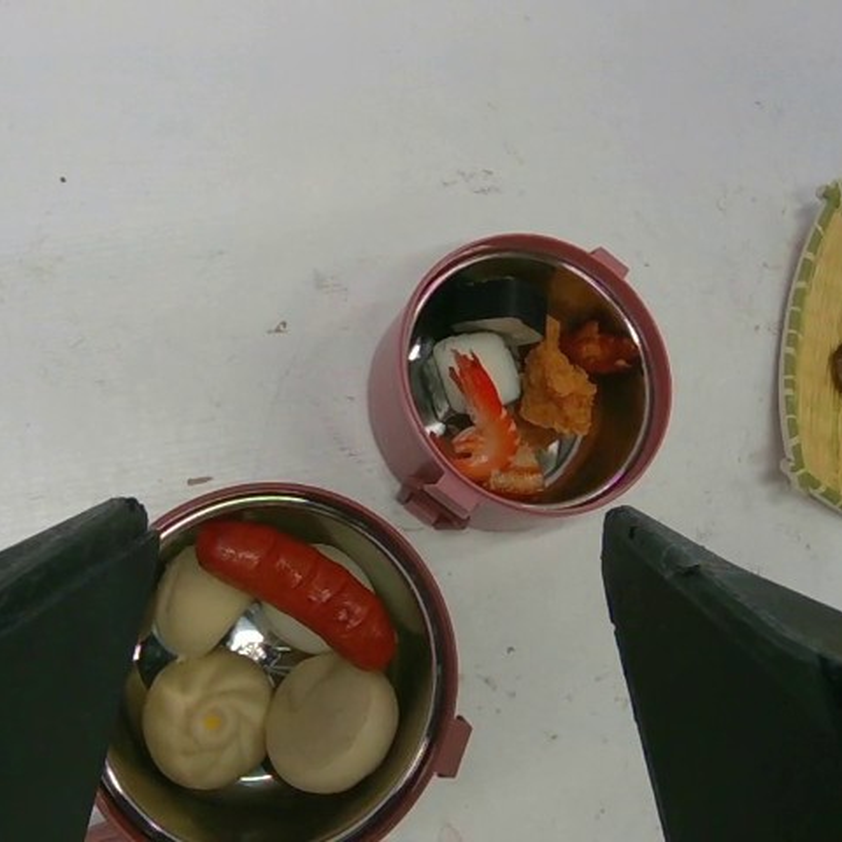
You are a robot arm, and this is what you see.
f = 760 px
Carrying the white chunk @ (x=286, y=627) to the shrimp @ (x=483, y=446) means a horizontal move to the right in the frame.
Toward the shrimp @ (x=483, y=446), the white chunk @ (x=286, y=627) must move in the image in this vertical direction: up.
